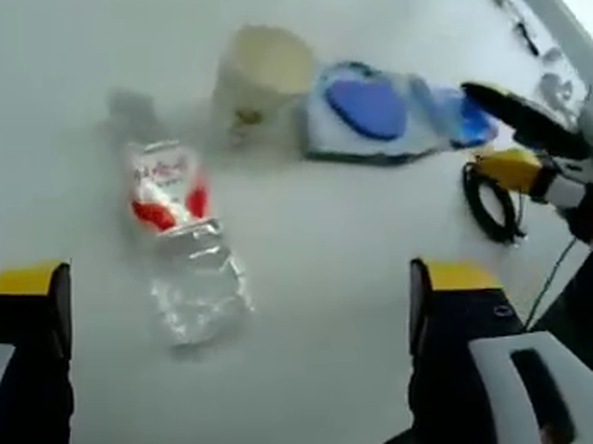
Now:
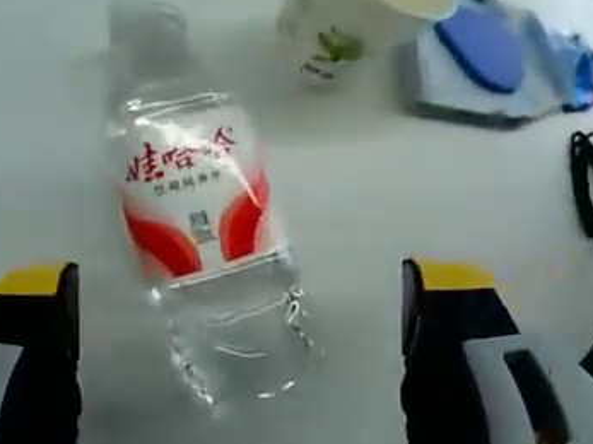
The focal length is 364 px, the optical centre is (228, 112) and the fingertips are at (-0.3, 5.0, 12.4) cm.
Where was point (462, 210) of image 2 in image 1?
[356, 221]
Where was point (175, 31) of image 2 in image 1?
[147, 108]
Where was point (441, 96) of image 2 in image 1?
[329, 145]
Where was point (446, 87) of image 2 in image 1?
[334, 139]
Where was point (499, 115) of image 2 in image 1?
[382, 155]
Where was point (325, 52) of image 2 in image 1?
[240, 119]
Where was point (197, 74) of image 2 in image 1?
[163, 132]
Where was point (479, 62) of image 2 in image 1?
[361, 119]
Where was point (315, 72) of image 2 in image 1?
[235, 132]
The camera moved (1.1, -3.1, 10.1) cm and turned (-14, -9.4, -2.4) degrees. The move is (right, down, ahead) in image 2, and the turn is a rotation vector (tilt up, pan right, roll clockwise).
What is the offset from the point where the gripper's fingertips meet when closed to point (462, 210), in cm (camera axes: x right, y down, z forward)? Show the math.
In image 1: (356, 221)
Lens distortion: too large to triangulate
Estimated depth ≈ 18.5 cm
Right of the camera ≈ 14.4 cm
Down from the camera ≈ 6.0 cm
From the fingertips = (right, down, depth) - fingertips = (14.4, 6.0, 18.5) - (-0.3, 5.0, 12.4) = (14.7, 1.0, 6.1) cm
Between the fingers? no
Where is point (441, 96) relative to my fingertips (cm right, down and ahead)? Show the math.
In image 1: (329, 145)
Lens distortion: too large to triangulate
Estimated depth ≈ 19.8 cm
Right of the camera ≈ 13.2 cm
Down from the camera ≈ -1.0 cm
From the fingertips = (right, down, depth) - fingertips = (13.2, -1.0, 19.8) - (-0.3, 5.0, 12.4) = (13.5, -6.0, 7.4) cm
Between the fingers? no
